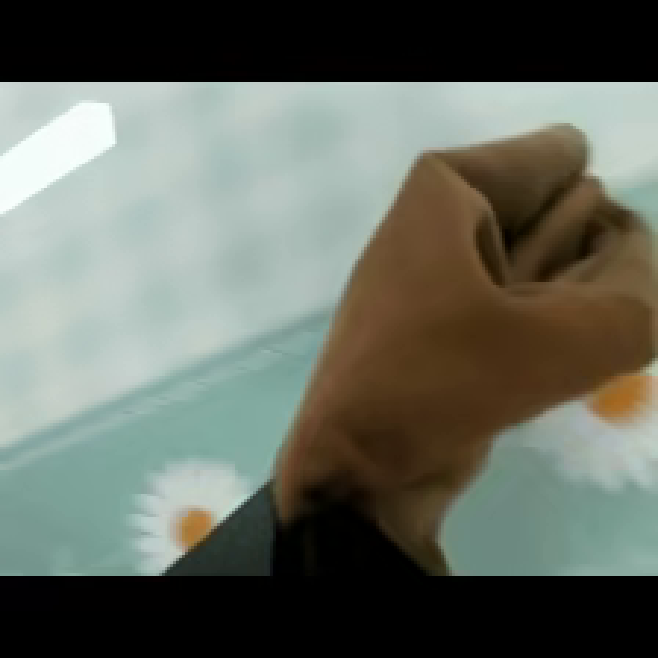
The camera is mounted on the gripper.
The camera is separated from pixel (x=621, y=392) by 427 mm.
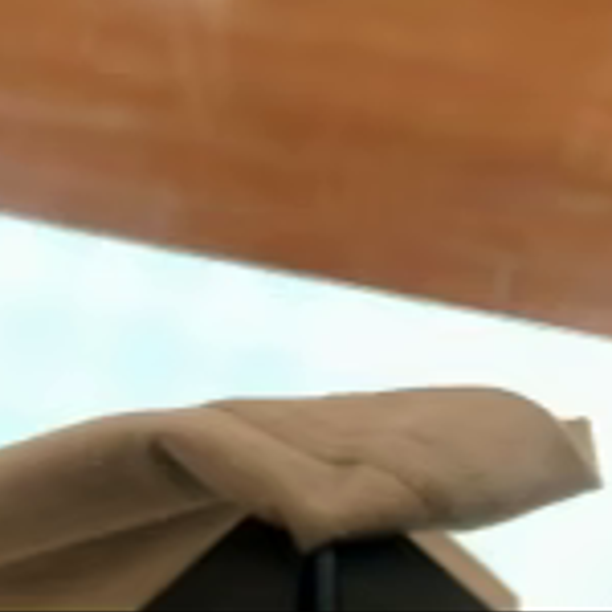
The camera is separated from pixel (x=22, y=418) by 607 mm.
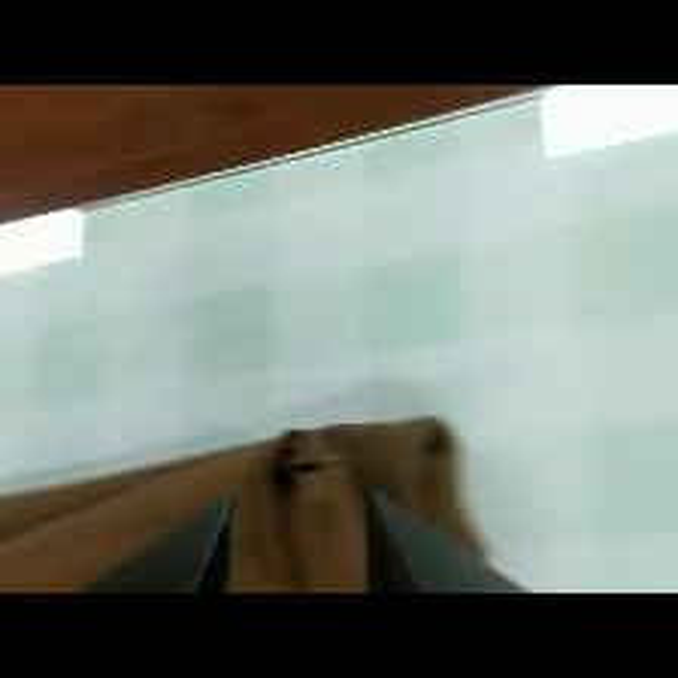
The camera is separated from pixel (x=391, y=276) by 303 mm.
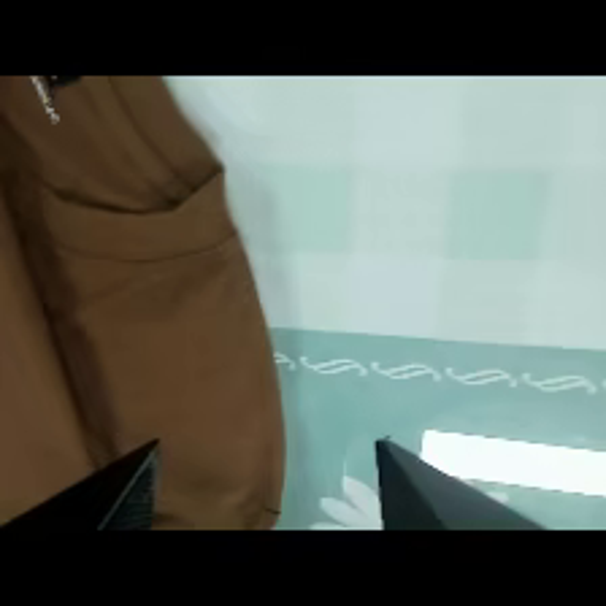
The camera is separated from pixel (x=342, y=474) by 358 mm.
